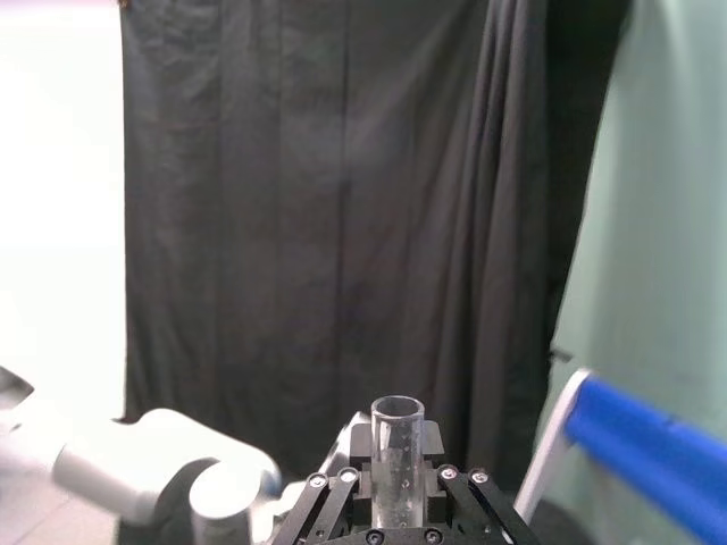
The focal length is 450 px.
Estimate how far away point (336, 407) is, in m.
1.253
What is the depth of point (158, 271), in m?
1.288
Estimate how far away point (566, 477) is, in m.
1.252
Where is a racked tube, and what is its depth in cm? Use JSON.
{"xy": [402, 488], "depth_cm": 14.7}
